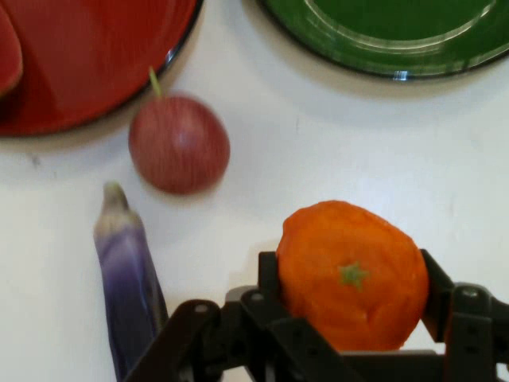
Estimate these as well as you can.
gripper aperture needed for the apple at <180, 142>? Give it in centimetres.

~6.1 centimetres

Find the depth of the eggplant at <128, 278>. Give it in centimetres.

~28.5 centimetres

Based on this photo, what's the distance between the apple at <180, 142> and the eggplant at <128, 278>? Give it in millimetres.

~86 millimetres

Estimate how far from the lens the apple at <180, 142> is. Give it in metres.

~0.284 metres

